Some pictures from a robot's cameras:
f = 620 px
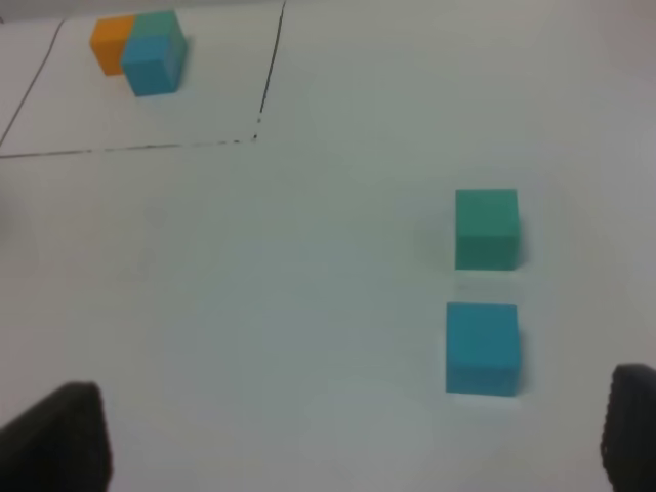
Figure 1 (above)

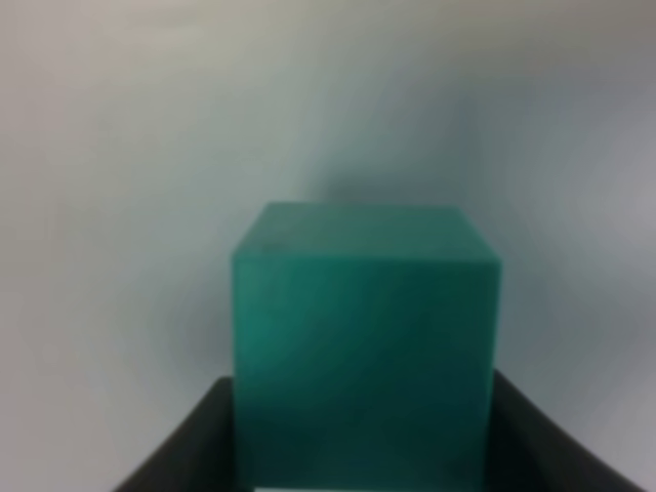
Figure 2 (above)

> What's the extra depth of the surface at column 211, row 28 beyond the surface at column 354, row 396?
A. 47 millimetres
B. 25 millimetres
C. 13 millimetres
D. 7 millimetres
A
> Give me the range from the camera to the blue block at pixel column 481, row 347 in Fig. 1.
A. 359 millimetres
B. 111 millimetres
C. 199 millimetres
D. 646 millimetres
A
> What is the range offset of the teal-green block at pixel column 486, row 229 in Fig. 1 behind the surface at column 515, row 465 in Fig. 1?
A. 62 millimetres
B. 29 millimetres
A
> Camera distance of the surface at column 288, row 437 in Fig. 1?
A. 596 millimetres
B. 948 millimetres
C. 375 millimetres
C
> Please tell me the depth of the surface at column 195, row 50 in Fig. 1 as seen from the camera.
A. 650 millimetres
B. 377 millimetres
A
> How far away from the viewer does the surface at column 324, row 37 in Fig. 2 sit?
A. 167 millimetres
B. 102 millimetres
A
